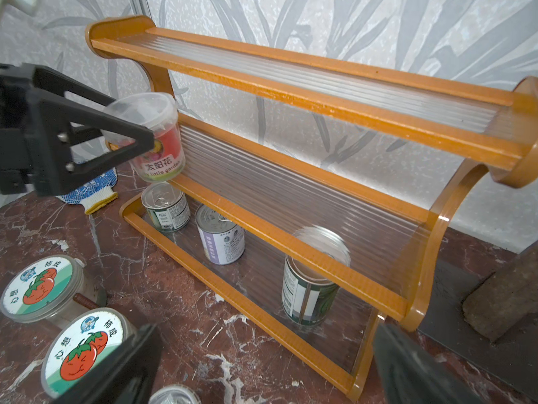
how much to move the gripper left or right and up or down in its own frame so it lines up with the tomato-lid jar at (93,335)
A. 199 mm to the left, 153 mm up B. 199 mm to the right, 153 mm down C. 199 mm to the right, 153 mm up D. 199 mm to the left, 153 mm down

D. 199 mm to the left, 153 mm down

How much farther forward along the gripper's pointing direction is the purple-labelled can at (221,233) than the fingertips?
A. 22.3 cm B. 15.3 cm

A. 22.3 cm

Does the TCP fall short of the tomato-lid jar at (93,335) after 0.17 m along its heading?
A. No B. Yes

A. No

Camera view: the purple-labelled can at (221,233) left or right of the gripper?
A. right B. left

B. left

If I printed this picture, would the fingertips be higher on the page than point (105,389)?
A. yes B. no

A. yes

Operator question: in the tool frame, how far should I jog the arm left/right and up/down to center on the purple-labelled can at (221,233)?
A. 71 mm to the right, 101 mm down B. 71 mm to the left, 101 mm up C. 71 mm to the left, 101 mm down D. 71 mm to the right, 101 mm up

C. 71 mm to the left, 101 mm down

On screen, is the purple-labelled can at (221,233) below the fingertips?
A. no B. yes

A. no

